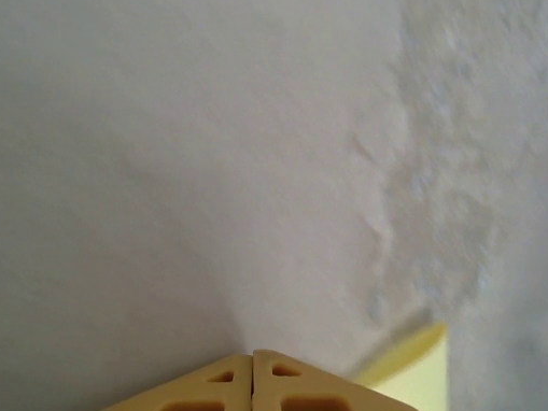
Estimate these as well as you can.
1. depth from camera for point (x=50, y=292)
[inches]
~2.6 inches.
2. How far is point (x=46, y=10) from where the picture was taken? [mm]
~62 millimetres.
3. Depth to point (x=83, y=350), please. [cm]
~6.9 centimetres.
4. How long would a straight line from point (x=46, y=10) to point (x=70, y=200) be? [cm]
~2.9 centimetres.
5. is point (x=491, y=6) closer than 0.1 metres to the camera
No.
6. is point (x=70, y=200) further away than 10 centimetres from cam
No.
